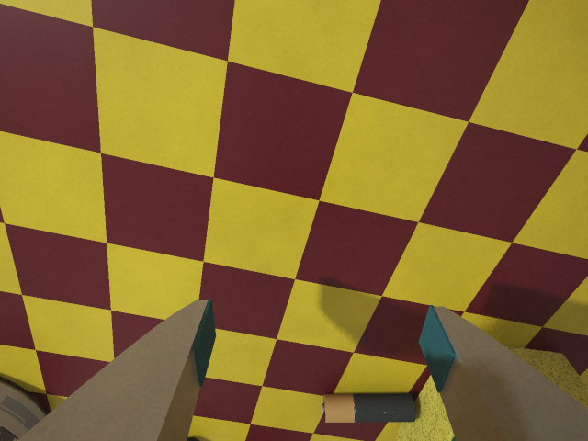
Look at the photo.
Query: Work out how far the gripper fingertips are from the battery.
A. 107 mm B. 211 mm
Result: A
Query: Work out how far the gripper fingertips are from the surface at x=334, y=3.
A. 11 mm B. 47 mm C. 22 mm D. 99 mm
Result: D
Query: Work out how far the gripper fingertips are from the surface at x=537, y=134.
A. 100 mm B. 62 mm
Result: A
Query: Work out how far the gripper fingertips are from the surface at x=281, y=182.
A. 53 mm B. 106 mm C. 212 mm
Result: A
